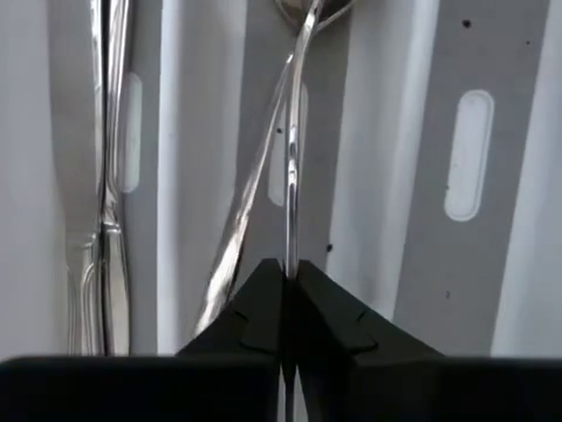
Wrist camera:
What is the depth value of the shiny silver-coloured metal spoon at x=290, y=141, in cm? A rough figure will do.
13cm

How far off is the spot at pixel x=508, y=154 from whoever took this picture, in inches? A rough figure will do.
5in

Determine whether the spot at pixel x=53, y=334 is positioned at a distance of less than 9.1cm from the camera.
No

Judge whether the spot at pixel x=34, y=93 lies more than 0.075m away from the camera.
Yes

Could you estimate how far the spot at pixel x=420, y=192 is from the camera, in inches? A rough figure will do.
5in

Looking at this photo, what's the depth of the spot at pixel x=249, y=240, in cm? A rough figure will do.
14cm

